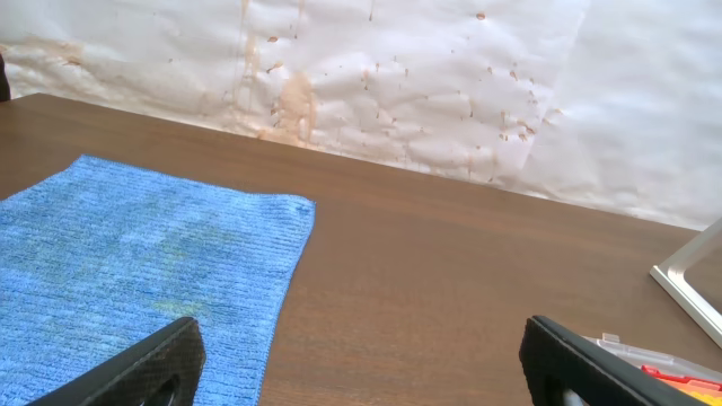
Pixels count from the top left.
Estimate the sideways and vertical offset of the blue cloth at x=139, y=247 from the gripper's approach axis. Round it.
left 22 cm / down 12 cm
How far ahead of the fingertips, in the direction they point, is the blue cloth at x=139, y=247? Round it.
approx. 21 cm
